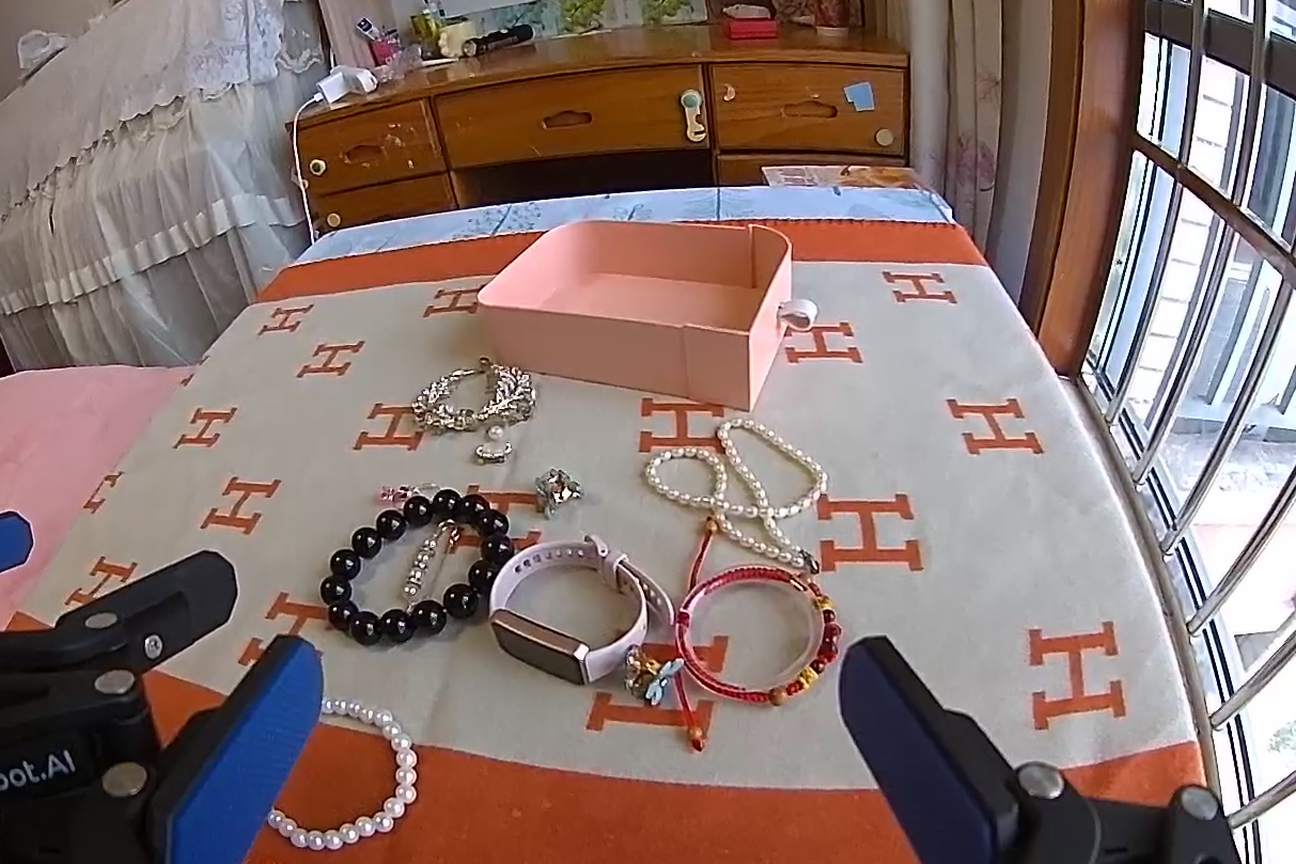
Width of the pink watch greater than 86 millimetres? -> No
the pink box or the pink watch nearer to camera -> The pink watch
